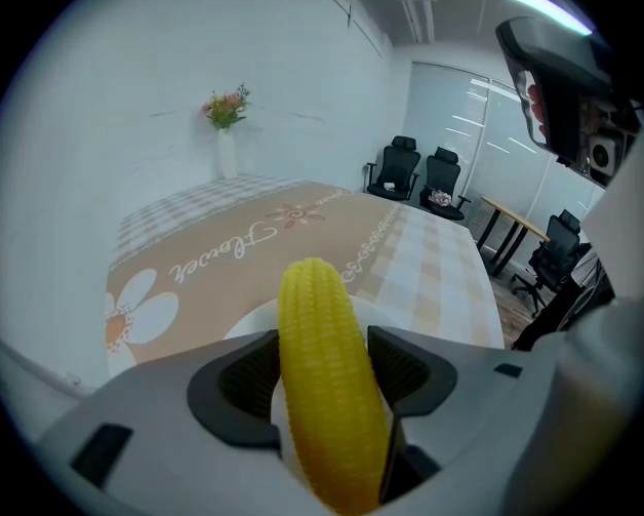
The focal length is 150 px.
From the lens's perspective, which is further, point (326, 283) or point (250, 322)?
point (250, 322)

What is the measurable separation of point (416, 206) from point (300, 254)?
2.601 meters

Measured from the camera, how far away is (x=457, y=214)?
1571mm

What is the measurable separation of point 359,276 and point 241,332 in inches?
5.16

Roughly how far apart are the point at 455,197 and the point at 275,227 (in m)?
2.580

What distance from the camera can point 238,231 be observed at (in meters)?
0.237

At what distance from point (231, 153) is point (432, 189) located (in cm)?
200.5

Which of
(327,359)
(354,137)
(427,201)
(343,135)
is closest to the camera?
(327,359)

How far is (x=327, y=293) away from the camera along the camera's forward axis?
93 mm

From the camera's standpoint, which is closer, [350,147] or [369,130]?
[350,147]

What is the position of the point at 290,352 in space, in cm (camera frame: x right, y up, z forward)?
(-1.7, -5.0, 7.4)

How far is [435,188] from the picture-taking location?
176.7cm

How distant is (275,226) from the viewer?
0.833 ft

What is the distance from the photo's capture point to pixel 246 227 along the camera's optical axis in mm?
248

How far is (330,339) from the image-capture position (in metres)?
0.075

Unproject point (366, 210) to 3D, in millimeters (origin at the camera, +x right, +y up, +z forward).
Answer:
(99, 105, 328)

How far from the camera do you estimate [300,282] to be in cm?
9.7

